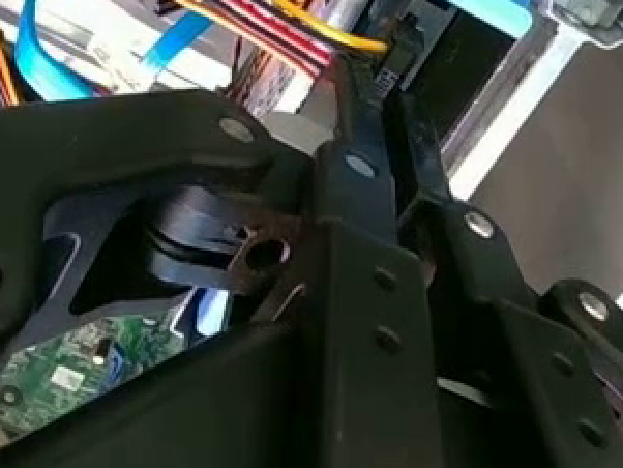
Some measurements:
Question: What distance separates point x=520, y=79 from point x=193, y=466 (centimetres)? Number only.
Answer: 11.0

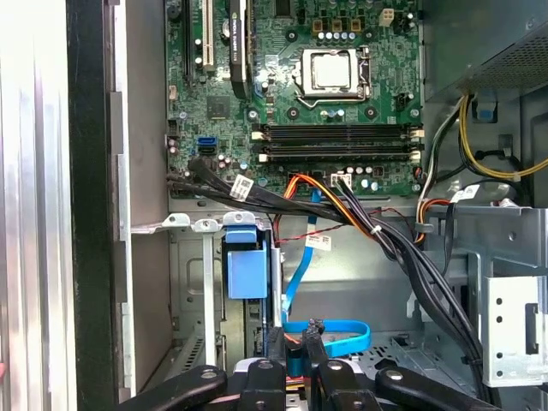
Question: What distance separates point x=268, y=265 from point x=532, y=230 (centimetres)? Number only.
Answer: 15.4

